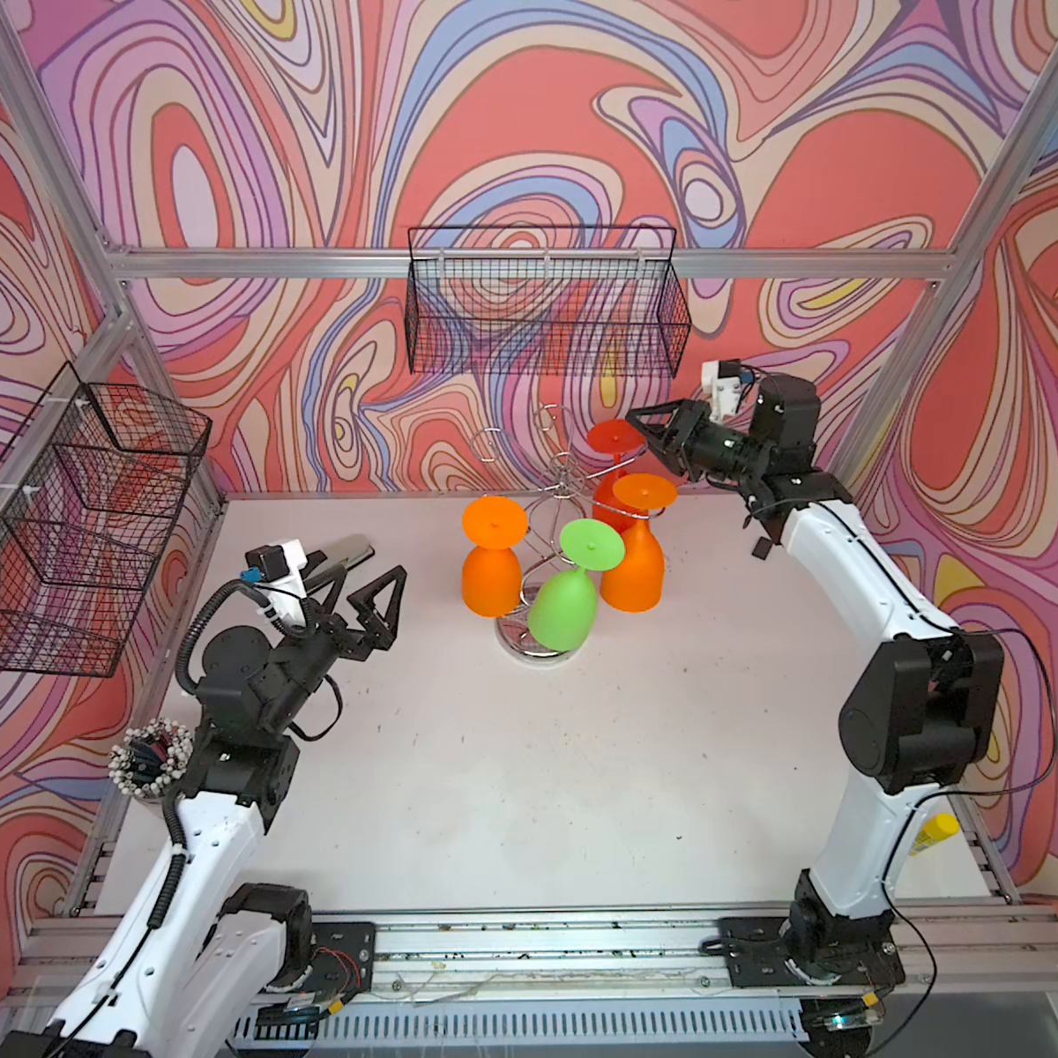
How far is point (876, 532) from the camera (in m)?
1.152
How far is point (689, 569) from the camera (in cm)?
113.5
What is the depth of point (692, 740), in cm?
92.8
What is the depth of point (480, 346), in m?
1.047
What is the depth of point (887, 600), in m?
0.549
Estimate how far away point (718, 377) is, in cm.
80.3
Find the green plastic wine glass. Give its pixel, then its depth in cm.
(561, 617), 79.4 cm
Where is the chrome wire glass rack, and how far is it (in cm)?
(544, 437), 119.9 cm
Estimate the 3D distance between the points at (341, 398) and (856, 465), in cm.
95.5
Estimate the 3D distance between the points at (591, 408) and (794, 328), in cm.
34.7
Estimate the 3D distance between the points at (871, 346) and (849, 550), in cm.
65.0
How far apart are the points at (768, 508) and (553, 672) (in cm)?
44.0
